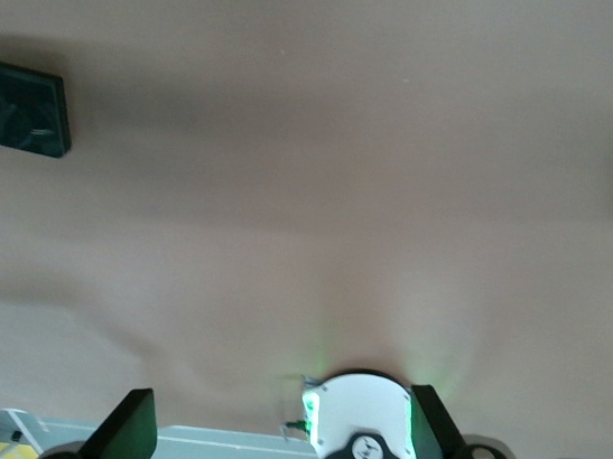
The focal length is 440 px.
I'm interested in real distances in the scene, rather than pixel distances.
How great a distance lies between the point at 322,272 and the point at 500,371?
1.019 feet

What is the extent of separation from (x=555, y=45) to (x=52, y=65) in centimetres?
44.4

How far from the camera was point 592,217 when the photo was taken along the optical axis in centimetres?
44.6

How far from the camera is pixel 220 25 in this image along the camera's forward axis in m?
0.370

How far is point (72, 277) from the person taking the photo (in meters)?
0.581

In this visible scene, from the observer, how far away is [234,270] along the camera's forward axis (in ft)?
1.777

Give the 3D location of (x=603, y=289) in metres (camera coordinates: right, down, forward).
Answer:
(0.351, 0.071, 0.502)

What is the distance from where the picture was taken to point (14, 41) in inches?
15.57

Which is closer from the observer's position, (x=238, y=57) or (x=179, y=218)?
(x=238, y=57)

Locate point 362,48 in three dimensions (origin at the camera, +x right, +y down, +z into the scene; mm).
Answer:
(48, -154, 369)

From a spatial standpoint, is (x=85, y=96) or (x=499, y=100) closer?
(x=499, y=100)

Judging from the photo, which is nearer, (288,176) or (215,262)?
(288,176)

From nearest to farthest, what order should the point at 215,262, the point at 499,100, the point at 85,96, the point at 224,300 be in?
the point at 499,100
the point at 85,96
the point at 215,262
the point at 224,300

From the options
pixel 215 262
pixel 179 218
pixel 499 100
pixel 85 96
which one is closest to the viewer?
pixel 499 100

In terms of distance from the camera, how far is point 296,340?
614 millimetres

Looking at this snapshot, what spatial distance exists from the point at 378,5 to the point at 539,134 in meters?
0.190

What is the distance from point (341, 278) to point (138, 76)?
311mm

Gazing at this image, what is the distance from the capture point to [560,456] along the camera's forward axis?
0.741m

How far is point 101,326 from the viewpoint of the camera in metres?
0.641

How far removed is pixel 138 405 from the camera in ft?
0.441

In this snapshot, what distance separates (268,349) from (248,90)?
0.383m

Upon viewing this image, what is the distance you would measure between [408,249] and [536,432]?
46.2cm

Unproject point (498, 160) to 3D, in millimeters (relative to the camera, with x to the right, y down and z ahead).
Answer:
(186, -67, 418)
